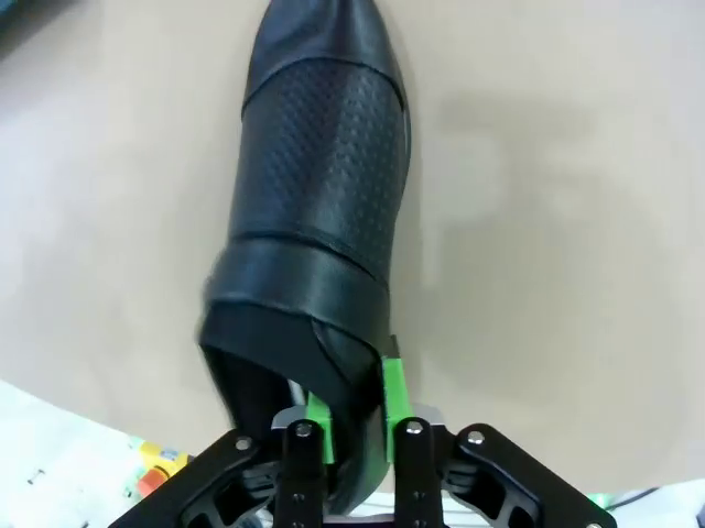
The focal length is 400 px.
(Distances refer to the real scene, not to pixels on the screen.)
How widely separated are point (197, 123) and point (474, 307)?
19.5cm

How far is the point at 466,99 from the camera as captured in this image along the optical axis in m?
0.182

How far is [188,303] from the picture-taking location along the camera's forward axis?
0.261 metres

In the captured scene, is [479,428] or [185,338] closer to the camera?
[479,428]

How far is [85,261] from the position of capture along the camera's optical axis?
0.907 ft

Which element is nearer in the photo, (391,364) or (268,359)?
(268,359)

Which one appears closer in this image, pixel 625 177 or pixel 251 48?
pixel 625 177

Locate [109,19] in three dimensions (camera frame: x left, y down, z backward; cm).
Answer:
(17.6, -18.3, -20.8)

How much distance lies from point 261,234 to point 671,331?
238 millimetres

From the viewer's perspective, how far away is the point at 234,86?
0.677ft

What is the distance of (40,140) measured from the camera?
0.835ft

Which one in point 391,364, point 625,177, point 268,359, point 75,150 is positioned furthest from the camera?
point 75,150

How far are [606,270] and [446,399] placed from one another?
12.4 centimetres

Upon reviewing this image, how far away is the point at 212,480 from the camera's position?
0.085 metres

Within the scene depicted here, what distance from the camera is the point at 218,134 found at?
21.8 centimetres

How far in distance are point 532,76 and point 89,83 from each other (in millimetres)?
294

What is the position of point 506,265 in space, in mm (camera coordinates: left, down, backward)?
(-82, -4, -203)

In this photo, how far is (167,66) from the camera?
211 mm

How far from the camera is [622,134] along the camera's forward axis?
6.54 inches

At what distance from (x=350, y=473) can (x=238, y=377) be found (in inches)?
2.08

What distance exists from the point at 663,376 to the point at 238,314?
0.838ft

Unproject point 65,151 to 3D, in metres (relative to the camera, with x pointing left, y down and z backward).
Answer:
(0.229, -0.097, -0.250)

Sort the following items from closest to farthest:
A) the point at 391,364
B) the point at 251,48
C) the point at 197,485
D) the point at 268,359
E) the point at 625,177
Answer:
the point at 197,485, the point at 268,359, the point at 391,364, the point at 625,177, the point at 251,48
